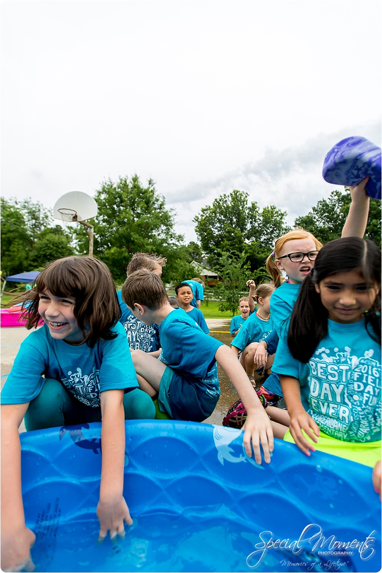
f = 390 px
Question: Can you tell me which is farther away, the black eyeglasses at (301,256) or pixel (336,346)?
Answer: the black eyeglasses at (301,256)

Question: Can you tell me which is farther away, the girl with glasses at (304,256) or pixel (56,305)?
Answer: the girl with glasses at (304,256)

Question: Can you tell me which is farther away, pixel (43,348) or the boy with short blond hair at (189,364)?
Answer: the boy with short blond hair at (189,364)

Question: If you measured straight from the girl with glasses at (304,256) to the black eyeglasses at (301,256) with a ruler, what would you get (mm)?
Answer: 13 mm

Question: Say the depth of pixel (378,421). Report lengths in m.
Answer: 0.947 m

